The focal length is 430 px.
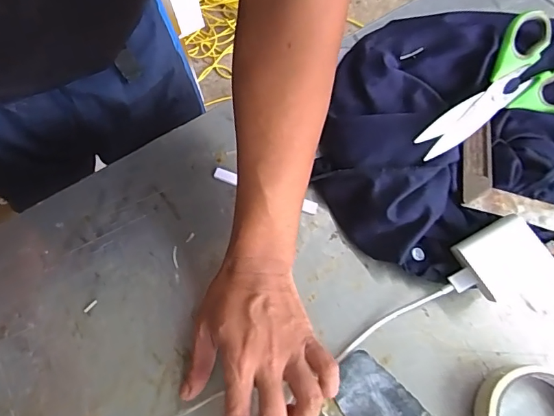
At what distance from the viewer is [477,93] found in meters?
0.443

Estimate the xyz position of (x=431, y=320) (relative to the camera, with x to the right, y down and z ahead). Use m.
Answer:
(0.136, 0.102, 0.420)

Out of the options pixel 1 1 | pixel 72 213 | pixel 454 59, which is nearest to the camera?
pixel 1 1

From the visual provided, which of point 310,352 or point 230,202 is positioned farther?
point 230,202

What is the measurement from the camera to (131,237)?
418mm

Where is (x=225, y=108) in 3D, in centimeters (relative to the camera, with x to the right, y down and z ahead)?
(-5.9, -11.1, 47.4)

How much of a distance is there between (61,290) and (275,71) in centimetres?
28.4

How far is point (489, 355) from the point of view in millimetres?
416

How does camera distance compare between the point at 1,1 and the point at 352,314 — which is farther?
the point at 352,314

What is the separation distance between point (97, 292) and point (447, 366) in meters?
0.323

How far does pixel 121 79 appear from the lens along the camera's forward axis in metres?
0.511

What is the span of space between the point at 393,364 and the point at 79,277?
0.977 feet

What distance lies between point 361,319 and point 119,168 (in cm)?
28.1

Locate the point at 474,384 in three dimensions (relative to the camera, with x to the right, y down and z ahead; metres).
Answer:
(0.166, 0.151, 0.407)

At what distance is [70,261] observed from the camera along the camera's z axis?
1.325ft

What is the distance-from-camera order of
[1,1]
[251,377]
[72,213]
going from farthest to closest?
[72,213], [251,377], [1,1]

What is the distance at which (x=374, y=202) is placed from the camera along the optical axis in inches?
16.15

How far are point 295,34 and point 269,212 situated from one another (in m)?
0.128

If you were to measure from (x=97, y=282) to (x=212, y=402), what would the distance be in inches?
5.99

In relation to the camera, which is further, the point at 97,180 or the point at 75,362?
the point at 97,180

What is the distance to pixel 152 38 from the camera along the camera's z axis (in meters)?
0.508

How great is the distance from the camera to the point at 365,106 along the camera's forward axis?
461 mm

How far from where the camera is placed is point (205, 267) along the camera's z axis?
0.413 meters
